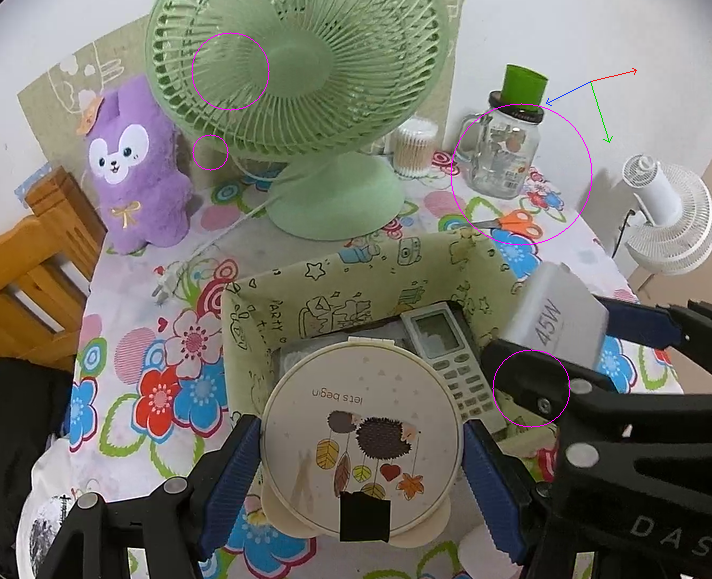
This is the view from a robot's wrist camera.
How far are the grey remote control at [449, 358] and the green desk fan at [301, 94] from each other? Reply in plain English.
Close to 22.4 cm.
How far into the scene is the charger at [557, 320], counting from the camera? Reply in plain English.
11.2 cm or so.
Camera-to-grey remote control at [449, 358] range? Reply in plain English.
I'd estimate 24.8 cm.
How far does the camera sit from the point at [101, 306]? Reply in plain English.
It's roughly 32.1 cm from the lens.
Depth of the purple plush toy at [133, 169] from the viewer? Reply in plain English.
29.3 cm, roughly.
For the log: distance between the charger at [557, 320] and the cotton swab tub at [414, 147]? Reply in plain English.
Somewhere around 35.2 cm.
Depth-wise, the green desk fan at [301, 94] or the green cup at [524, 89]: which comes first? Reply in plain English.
The green desk fan is closer to the camera.
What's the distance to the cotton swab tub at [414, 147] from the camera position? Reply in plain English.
The depth is 40.2 cm.
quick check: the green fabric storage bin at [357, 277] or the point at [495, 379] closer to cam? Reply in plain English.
Going with the point at [495, 379].
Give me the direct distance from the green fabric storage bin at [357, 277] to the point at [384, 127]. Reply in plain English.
roughly 13.4 cm
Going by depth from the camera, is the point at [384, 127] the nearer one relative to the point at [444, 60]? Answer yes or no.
No.
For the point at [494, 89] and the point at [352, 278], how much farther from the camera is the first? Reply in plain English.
By about 19.1 cm.
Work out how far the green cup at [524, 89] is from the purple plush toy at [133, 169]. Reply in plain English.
I get 45.0 cm.
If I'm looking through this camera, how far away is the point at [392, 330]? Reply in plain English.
28.6 cm, roughly.
